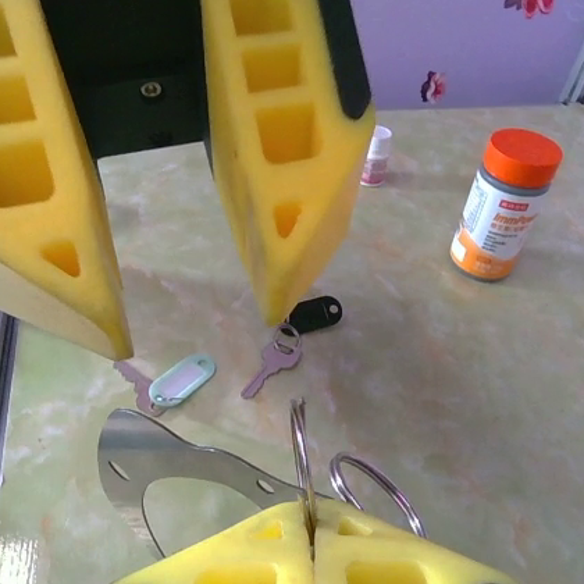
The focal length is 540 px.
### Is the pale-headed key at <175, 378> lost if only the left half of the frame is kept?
no

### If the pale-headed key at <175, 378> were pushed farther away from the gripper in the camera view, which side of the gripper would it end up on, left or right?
left

